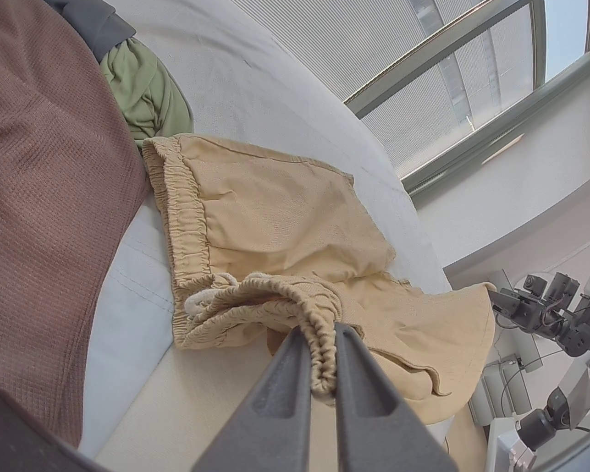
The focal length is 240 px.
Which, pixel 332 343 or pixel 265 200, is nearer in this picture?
pixel 332 343

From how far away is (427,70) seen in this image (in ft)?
3.67

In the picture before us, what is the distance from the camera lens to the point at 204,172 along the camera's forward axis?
0.660ft

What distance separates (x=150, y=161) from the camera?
0.599 ft

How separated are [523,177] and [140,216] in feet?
7.96

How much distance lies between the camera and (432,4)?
0.80 metres

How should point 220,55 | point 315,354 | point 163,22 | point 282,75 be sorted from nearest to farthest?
point 315,354 < point 163,22 < point 220,55 < point 282,75

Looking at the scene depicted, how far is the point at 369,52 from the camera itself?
1063 millimetres

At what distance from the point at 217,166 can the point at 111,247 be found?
0.418ft

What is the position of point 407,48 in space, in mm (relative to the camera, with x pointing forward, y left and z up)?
(1058, -667, 1120)

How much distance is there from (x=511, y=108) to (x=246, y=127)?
2334 mm

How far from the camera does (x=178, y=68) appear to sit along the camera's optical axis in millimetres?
264

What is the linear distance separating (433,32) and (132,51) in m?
1.64

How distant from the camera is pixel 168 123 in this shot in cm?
19.5

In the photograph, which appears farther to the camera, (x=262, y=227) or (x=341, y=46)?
(x=341, y=46)

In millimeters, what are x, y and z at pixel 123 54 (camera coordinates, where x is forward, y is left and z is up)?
(157, 169, 163)

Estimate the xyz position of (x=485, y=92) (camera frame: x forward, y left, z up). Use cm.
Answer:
(129.0, -149.2, 109.5)

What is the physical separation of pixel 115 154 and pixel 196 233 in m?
0.09

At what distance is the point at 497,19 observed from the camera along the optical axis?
0.73m

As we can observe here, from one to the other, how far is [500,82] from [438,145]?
0.77m

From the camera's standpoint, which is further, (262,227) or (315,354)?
(262,227)

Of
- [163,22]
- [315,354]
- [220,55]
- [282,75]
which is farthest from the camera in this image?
[282,75]

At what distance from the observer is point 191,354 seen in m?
0.15
